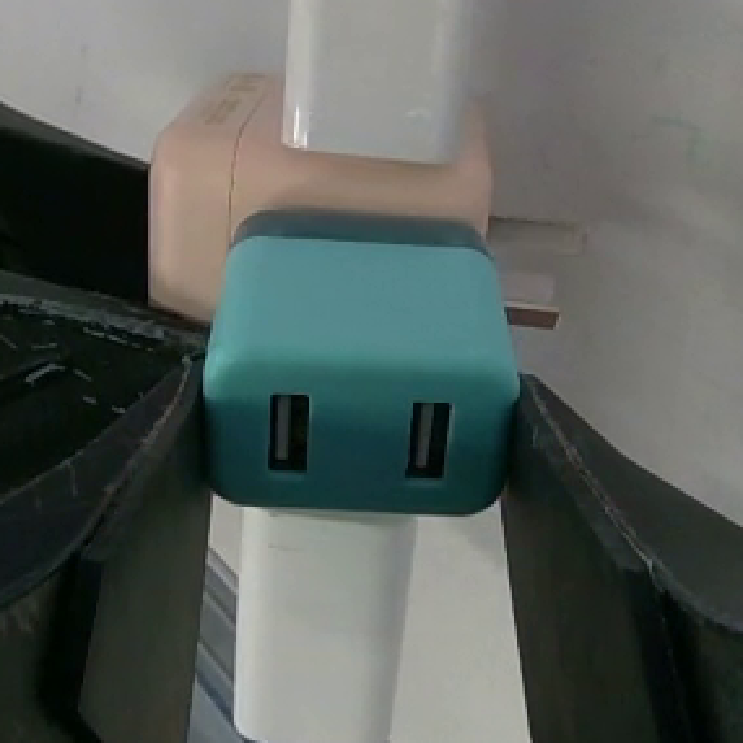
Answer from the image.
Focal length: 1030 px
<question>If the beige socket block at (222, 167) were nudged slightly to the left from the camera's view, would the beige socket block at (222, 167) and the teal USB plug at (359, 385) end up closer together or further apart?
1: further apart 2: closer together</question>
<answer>1</answer>
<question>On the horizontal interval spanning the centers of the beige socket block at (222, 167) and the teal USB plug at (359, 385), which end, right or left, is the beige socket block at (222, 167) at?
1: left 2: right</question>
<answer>1</answer>
